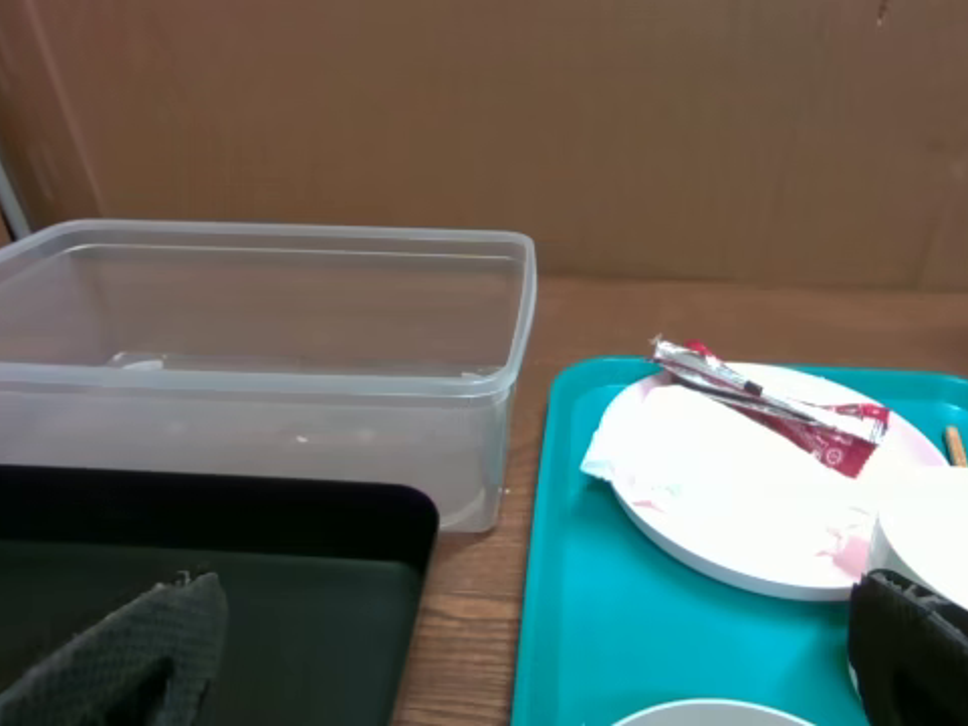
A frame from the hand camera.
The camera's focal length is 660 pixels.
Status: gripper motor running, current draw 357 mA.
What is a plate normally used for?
A plate is normally used for serving and eating food.
What is the remaining forward travel for the fingers to reach the wrapper at 773,402 in cm? Digits only.
26.2
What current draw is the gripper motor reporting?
The gripper motor is reporting a current draw of 357 mA.
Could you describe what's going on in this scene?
A clear plastic tub and a black bin sit on the left of a wooden surface, with a teal tray on the right. The tray holds a white plate with a crumpled napkin and some silver and red wrappers, along with other white items. Dark gripper fingers show at the lower edges, and a brown panel stands behind everything.
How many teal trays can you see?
There is one teal tray.
how much do we shift the wrist sideways to center the fingers on the wrapper at 773,402
Give it in cm.
13.5 right
